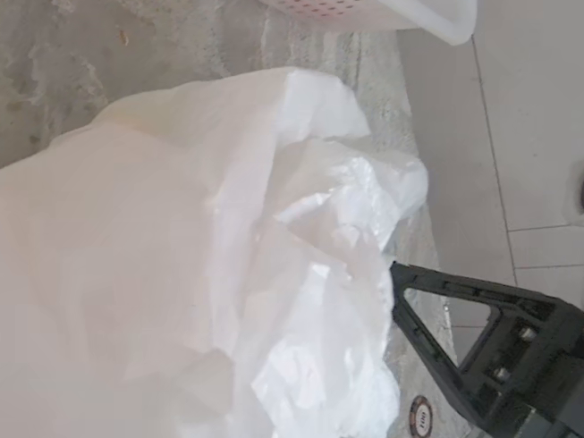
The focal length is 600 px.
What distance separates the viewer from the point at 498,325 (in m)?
0.311

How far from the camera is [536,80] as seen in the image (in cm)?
61.4

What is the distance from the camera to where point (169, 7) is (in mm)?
362

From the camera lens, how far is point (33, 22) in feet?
0.942

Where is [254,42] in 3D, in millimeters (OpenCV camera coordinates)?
(-30, -115, 422)

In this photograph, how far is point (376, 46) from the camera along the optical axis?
561 millimetres

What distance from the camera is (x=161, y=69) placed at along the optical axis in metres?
0.352

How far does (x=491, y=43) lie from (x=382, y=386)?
0.538m

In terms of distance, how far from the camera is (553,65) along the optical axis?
60.5cm

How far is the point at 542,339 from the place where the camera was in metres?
0.299

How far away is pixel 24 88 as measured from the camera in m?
0.281

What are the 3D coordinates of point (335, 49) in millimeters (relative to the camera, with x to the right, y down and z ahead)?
(30, -129, 506)

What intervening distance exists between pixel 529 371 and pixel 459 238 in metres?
0.405

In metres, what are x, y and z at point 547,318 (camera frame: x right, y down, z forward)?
(0.114, 0.044, 0.305)
